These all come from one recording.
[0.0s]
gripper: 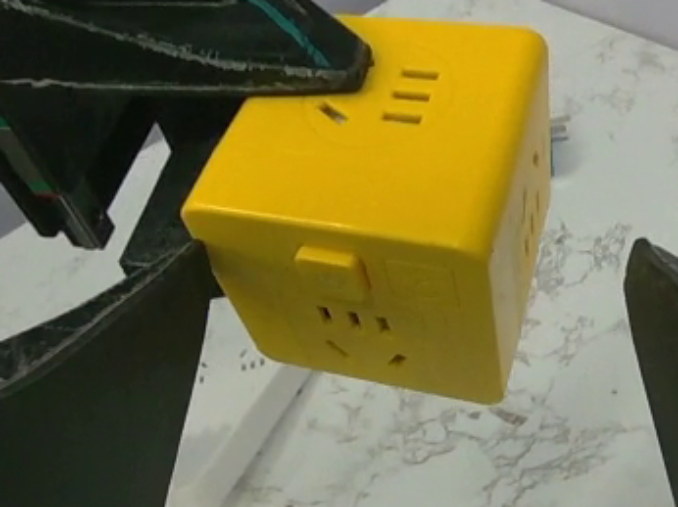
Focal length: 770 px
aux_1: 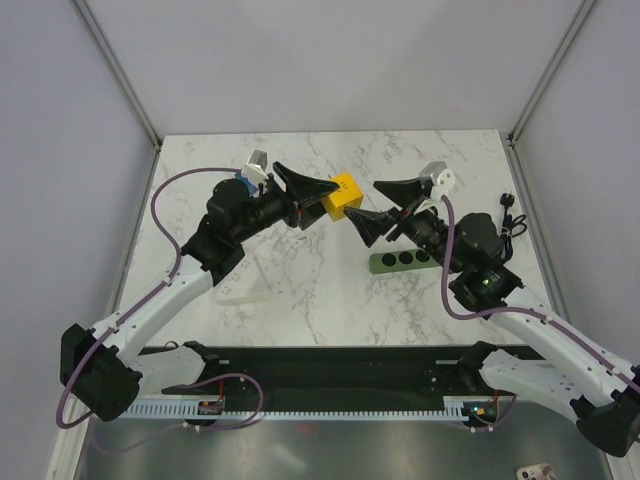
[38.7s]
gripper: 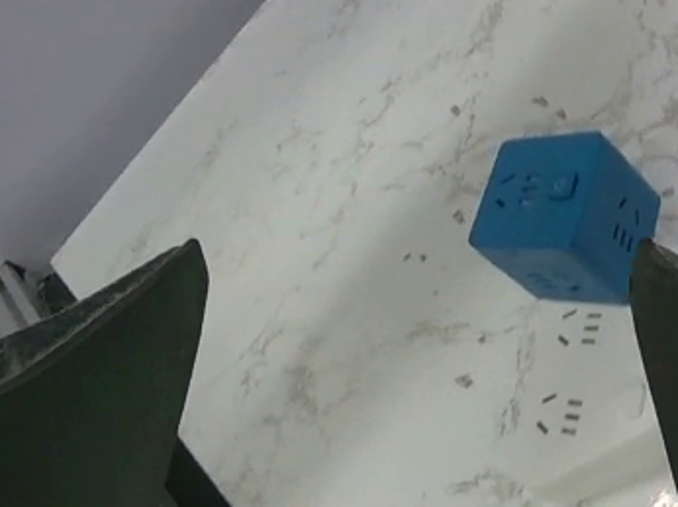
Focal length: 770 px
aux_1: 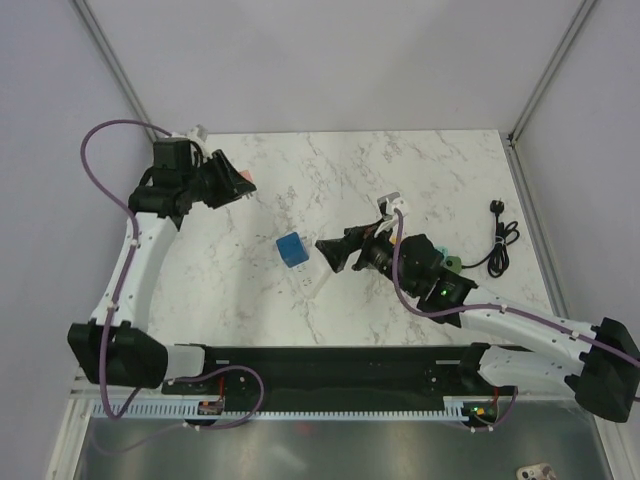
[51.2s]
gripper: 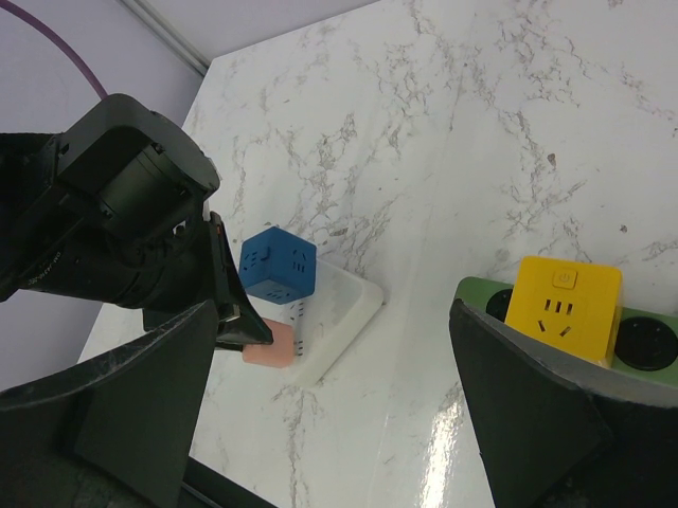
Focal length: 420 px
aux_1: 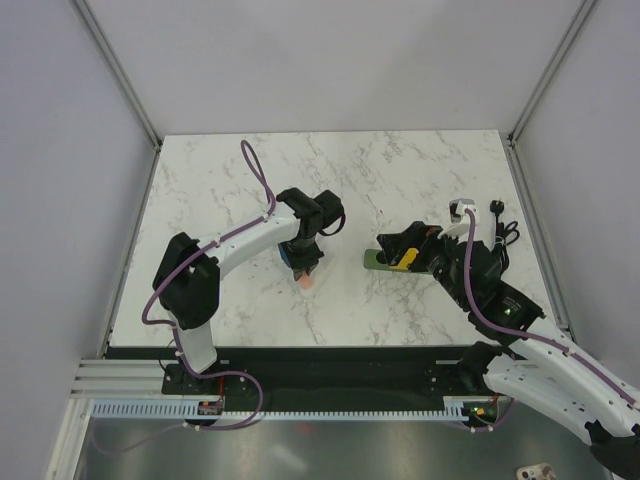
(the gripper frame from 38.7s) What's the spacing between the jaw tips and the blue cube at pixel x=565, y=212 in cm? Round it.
19
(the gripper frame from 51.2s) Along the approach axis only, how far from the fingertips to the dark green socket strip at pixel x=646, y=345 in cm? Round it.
5
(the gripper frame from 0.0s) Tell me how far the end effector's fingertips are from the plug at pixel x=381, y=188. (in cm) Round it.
2
